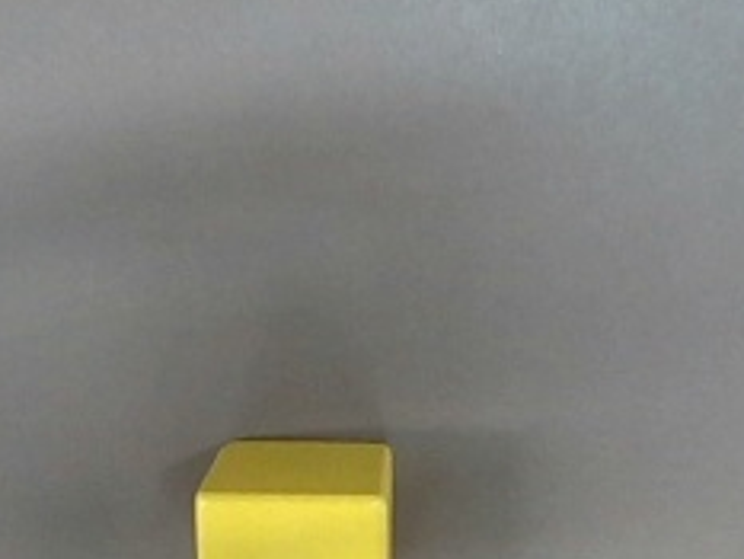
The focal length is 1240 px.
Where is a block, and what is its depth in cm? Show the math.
Position in the image: (298, 557)
Endpoints: (196, 555), (391, 555)
Size in pixels = 391 − 196 = 195 px
Real size ≈ 5.0 cm
Depth = focal length × real size ÷ size in pixels = 1240 × 5.0 ÷ 195 = 31.8 cm
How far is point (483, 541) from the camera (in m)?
0.370
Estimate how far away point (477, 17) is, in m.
0.332
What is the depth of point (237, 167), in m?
0.343
